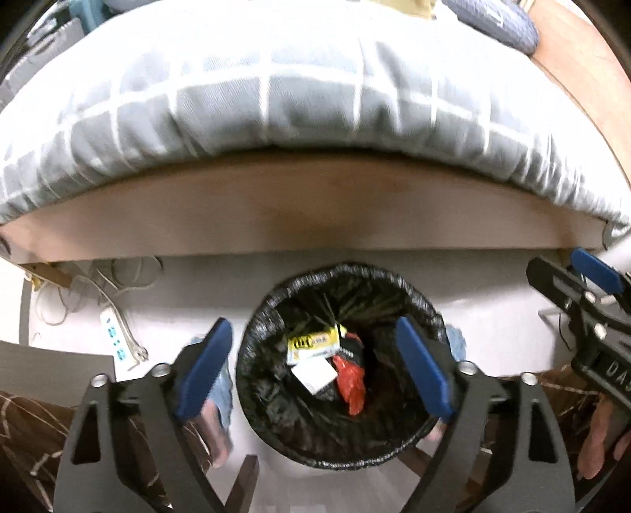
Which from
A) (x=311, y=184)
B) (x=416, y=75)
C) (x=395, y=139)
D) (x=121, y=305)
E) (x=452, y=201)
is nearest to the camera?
(x=416, y=75)

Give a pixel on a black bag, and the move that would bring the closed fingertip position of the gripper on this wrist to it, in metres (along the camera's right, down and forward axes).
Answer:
[275, 315], offset (-0.045, 0.034, 0.156)

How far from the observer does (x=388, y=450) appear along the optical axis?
23.8 centimetres

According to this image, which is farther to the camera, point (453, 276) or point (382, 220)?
point (453, 276)

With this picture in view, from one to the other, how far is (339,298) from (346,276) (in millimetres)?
64

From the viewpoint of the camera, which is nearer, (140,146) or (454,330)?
(140,146)

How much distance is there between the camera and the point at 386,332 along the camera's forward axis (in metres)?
0.400

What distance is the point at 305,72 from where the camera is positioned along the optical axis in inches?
3.67

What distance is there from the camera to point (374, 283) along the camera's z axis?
0.325 m

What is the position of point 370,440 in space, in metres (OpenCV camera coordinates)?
(0.082, 0.262, 0.272)

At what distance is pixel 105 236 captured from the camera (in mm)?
225

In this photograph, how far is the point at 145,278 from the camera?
1.738ft

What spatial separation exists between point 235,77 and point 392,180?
0.145 meters

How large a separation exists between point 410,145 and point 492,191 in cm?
14.0

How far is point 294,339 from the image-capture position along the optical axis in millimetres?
480

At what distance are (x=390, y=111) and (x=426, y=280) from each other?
0.564 metres

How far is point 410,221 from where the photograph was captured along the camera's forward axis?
258 millimetres

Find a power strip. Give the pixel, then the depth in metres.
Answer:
[114, 336], 0.443 metres

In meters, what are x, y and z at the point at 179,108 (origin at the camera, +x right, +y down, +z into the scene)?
(-0.069, -0.077, 0.093)
